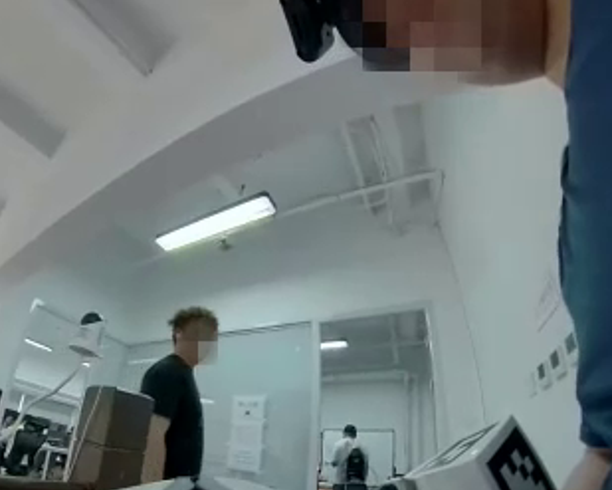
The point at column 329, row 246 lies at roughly 3.10 m from the camera.
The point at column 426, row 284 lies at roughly 2.57 m from the camera.
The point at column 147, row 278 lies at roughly 3.74 m from the camera.
